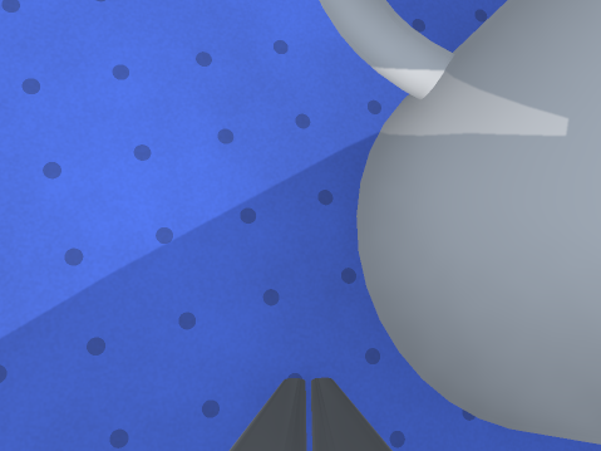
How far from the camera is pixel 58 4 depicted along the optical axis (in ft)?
0.42

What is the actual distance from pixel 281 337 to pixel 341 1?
0.06m

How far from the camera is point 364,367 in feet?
0.42

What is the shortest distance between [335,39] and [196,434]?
0.285ft

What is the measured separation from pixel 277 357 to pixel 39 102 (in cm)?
6.6

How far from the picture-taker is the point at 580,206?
69 mm

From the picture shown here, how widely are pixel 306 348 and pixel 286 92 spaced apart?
0.05 metres

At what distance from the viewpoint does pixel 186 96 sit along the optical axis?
13.0cm

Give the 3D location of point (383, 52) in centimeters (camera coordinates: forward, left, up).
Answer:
(11.3, -1.4, 3.0)

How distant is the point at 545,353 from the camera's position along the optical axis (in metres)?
0.09

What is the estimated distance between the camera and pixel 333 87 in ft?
0.46

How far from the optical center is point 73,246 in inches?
4.65

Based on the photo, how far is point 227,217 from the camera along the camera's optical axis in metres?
0.13

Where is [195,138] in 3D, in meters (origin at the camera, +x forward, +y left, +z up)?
(0.128, 0.021, 0.017)
